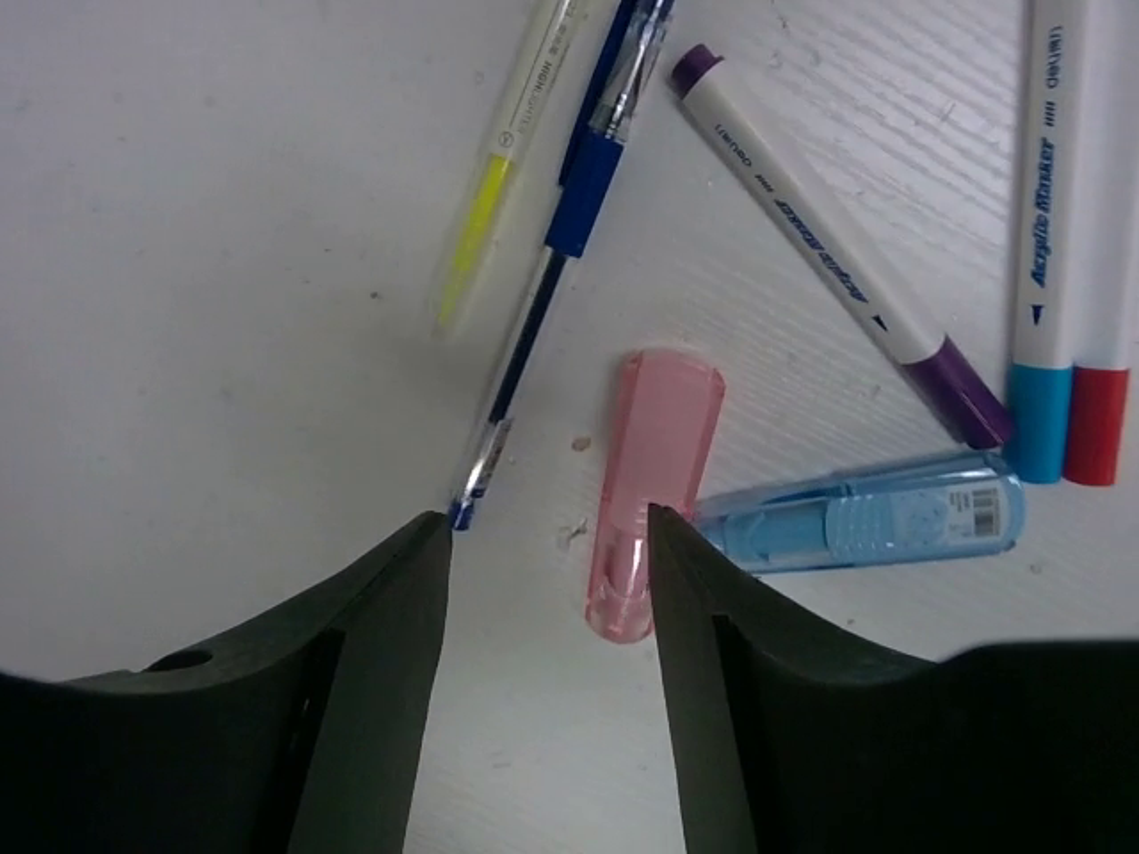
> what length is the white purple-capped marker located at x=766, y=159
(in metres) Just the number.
0.123
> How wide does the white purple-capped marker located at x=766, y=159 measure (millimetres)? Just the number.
15
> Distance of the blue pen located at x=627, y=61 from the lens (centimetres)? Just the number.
16.4
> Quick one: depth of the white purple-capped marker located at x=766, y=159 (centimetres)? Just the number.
16.7
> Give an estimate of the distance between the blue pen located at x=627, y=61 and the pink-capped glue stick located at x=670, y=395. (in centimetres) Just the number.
8.0
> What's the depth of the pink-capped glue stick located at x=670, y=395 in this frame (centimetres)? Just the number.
18.0
